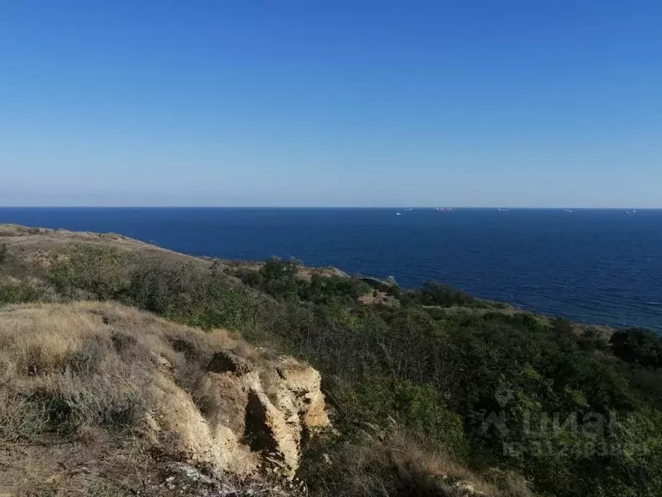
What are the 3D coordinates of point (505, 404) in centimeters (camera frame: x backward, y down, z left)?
(-1221, 445, -496)

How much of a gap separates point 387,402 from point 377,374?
10.3 feet

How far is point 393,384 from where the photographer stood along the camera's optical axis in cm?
1162

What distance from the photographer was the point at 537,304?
49.7 m

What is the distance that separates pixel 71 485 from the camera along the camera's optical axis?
5.22 m

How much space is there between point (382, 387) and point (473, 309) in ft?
99.4

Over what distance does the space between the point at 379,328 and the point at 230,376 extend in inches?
495

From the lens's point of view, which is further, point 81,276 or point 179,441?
point 81,276

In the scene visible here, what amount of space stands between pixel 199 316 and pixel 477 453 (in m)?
9.29

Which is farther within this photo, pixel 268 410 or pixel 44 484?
pixel 268 410

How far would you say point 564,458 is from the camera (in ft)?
28.5

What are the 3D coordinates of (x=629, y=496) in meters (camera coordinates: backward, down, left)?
(-6.98, 4.06, -4.89)

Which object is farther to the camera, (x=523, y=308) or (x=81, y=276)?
(x=523, y=308)

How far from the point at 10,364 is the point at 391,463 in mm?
6677

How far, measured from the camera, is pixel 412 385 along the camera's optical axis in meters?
11.4

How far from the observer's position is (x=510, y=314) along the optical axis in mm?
36695

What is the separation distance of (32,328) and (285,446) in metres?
5.85

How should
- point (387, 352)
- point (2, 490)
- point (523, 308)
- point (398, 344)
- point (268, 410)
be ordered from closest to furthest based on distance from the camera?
1. point (2, 490)
2. point (268, 410)
3. point (387, 352)
4. point (398, 344)
5. point (523, 308)

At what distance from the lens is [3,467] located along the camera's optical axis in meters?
5.27

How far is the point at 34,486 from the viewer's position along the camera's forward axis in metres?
5.04

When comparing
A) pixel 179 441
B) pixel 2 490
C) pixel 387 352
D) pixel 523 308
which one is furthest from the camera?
pixel 523 308

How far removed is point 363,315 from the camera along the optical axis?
27.2m

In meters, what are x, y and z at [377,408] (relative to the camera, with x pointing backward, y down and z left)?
(-10.30, 3.80, -1.11)
